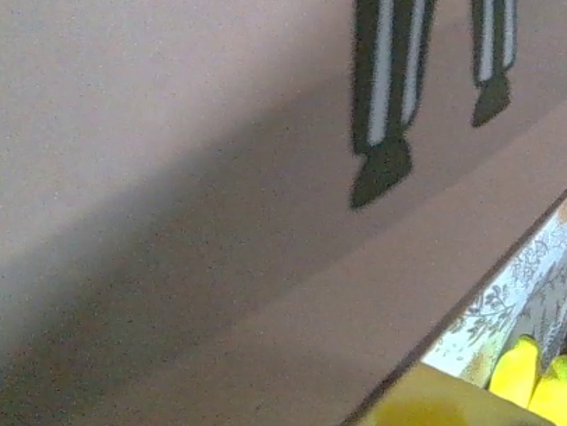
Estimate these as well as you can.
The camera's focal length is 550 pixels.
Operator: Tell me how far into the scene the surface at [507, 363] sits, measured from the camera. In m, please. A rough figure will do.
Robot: Around 0.35 m.
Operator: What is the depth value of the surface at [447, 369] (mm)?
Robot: Somewhere near 294 mm.
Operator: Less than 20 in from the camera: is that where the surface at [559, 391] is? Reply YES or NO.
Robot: YES.
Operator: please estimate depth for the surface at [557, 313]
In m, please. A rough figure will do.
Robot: It's 0.45 m away.
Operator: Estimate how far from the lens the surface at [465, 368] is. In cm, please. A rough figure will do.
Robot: The surface at [465, 368] sits about 32 cm away.
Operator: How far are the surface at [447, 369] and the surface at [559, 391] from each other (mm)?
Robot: Around 90 mm.
